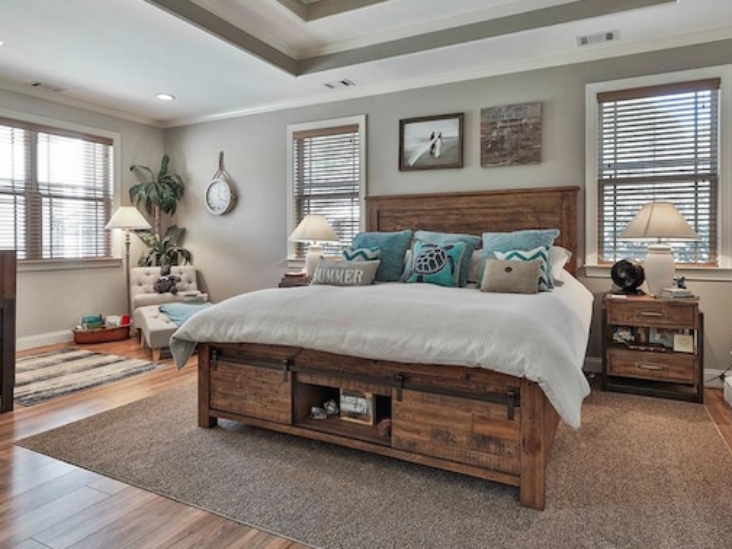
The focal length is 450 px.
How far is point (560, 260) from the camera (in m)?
3.287
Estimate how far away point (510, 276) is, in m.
2.775
